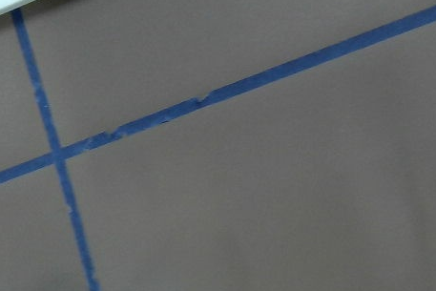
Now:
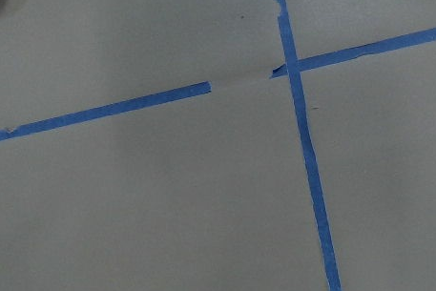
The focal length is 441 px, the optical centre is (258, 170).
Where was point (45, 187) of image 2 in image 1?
[255, 161]
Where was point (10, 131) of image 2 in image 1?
[201, 99]
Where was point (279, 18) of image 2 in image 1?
out of view
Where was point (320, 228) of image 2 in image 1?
out of view
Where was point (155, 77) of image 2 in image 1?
[383, 4]
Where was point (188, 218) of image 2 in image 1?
out of view
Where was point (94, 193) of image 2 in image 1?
[321, 159]
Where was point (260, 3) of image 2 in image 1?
out of view
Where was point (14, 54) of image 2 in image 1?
[192, 6]
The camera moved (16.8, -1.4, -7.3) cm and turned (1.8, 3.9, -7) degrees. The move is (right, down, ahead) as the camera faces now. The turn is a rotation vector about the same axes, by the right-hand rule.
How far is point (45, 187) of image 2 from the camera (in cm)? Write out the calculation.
In image 1: (255, 161)
Lens distortion: small
Without the rotation = (255, 161) rotated by (-1.8, -3.9, 7) degrees = (225, 173)
Parallax in x = 225 - 45 = 180 px
Pixels from centre = 225 - 258 = -33 px
Depth = (focal length * move right - pixels from centre * move ahead) / parallax = (441 * 16.8 - (-33) * (-7.3)) / 180 = (7408.8 - 240.9) / 180 = 7167.9 / 180 = 39.8 cm
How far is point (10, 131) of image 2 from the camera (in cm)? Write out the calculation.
In image 1: (201, 99)
Lens distortion: small
Without the rotation = (201, 99) rotated by (-1.8, -3.9, 7) degrees = (179, 104)
Parallax in x = 179 - 10 = 169 px
Pixels from centre = 179 - 258 = -79 px
Depth = (focal length * move right - pixels from centre * move ahead) / parallax = (441 * 16.8 - (-79) * (-7.3)) / 169 = (7408.8 - 576.7) / 169 = 6832.1 / 169 = 40.4 cm
